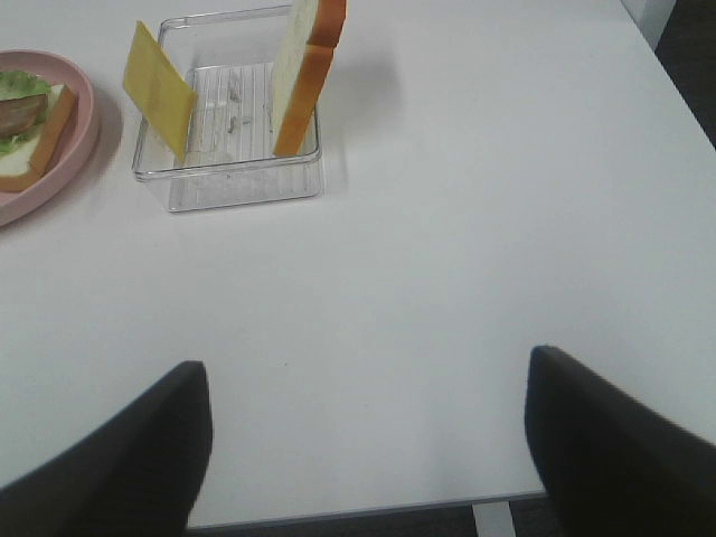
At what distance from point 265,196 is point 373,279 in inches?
4.27

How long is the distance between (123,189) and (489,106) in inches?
12.10

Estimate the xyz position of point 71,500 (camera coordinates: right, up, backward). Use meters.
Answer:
(-0.036, -0.031, -0.070)

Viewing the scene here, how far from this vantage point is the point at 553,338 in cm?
35.3

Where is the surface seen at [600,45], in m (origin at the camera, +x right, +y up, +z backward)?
(0.218, 0.182, -0.507)

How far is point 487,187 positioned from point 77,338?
0.308 metres

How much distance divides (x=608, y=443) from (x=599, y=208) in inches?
13.90

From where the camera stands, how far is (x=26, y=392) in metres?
0.357

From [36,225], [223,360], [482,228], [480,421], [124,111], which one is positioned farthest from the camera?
[124,111]

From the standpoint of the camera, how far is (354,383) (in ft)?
1.132

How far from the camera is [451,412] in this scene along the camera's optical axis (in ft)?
1.085

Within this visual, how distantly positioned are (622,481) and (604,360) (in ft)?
0.937

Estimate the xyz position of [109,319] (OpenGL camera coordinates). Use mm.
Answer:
(-169, -48, -382)

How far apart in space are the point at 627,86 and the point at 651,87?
0.064 ft

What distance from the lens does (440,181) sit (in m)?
0.431

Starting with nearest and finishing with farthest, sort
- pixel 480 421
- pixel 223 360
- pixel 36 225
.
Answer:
pixel 480 421
pixel 223 360
pixel 36 225

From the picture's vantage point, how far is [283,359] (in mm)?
357

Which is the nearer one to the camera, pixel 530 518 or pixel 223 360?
pixel 530 518

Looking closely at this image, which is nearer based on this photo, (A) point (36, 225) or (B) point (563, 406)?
(B) point (563, 406)

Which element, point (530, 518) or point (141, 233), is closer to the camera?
point (530, 518)

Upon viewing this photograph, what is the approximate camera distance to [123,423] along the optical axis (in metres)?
0.091

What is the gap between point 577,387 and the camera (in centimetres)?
9.7

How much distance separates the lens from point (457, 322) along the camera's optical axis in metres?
0.363
